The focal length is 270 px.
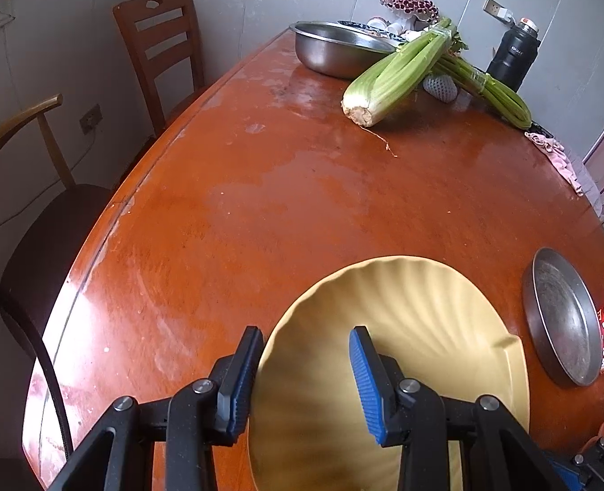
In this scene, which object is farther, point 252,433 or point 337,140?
point 337,140

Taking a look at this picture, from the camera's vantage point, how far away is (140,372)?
0.11 metres

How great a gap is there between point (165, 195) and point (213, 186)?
35 mm

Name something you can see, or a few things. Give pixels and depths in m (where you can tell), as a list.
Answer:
- red-brown table (310, 200): 0.189 m
- pale yellow shell-shaped plate (400, 331): 0.130 m
- steel bowl (334, 50): 0.299 m
- black flask (514, 56)

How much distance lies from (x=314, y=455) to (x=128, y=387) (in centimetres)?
9.3

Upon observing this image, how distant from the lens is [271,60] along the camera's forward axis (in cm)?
37.0

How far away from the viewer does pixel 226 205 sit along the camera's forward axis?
0.577 feet

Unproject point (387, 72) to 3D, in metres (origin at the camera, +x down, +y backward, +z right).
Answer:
(-0.193, -0.247, 0.092)

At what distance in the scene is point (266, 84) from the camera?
303mm

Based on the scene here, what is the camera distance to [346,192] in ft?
0.66

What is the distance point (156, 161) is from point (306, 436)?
8.54 inches

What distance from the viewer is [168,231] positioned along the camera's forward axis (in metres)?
0.16

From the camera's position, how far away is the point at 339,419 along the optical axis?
0.336 feet

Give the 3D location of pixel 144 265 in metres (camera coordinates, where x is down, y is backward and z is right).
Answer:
(0.010, -0.141, -0.092)

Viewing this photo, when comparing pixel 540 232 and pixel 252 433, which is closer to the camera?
pixel 252 433

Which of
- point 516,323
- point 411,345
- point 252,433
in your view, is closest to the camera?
point 252,433

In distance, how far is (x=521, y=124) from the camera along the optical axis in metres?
0.45

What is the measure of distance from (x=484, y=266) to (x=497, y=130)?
0.40 metres
